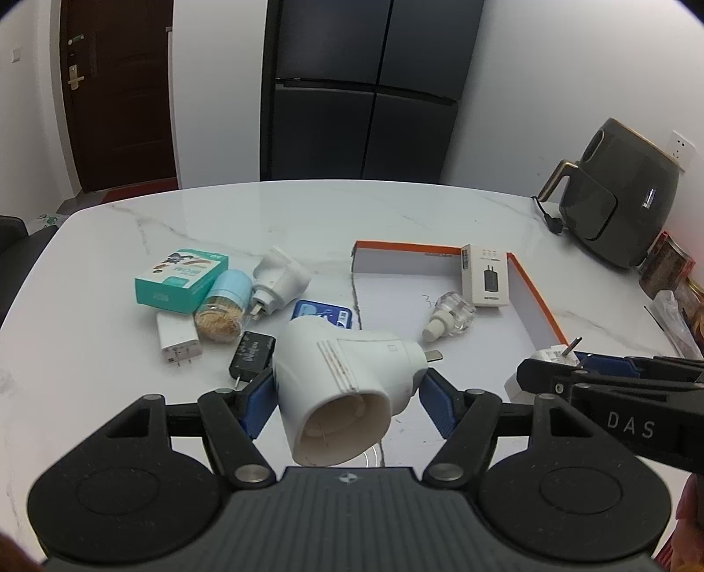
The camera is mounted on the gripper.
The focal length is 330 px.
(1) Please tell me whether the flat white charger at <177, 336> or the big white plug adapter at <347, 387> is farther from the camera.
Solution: the flat white charger
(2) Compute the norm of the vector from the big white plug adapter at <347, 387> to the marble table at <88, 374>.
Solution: 0.328 m
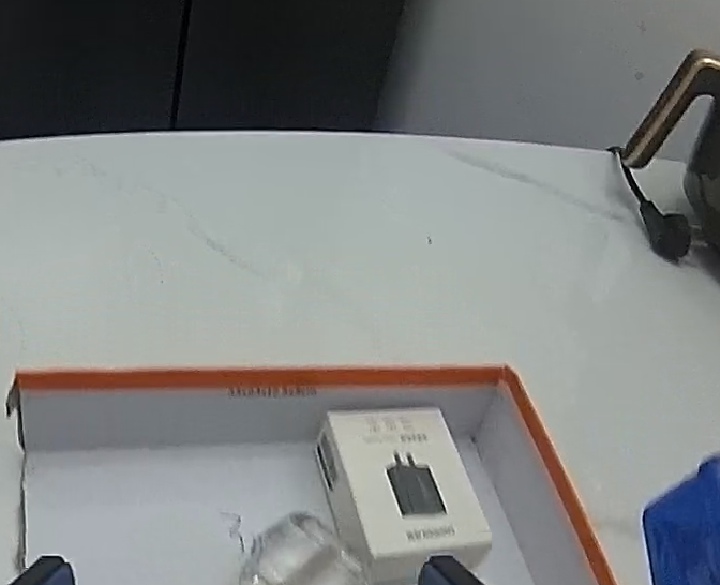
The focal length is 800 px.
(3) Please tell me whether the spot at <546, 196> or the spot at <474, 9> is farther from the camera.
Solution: the spot at <474, 9>
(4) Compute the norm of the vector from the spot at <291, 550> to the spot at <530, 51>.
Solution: 1.110 m
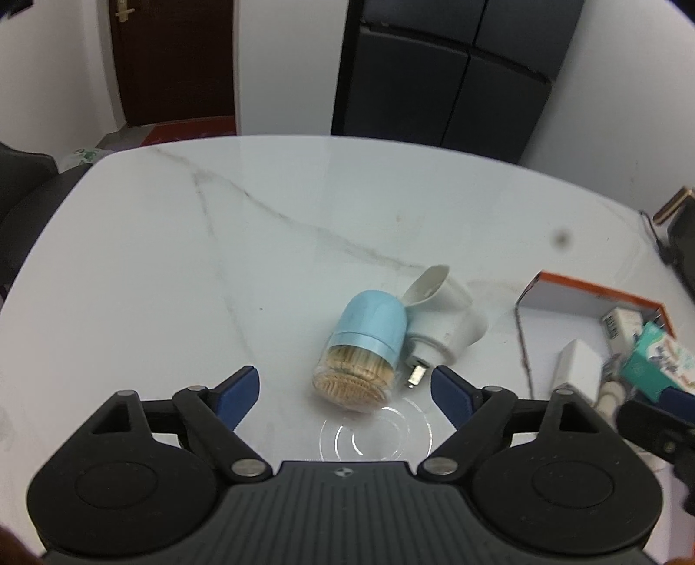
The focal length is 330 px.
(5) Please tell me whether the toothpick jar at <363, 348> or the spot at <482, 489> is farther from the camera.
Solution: the toothpick jar at <363, 348>
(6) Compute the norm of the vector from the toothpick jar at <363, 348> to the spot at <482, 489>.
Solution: 0.142 m
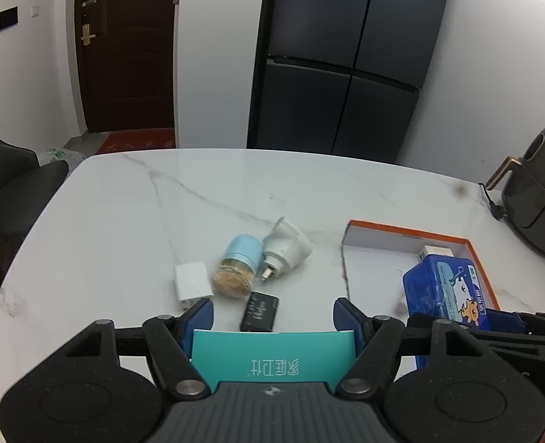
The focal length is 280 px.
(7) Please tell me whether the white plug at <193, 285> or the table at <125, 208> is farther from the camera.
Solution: the table
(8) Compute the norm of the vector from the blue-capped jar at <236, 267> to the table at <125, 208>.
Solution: 0.245 m
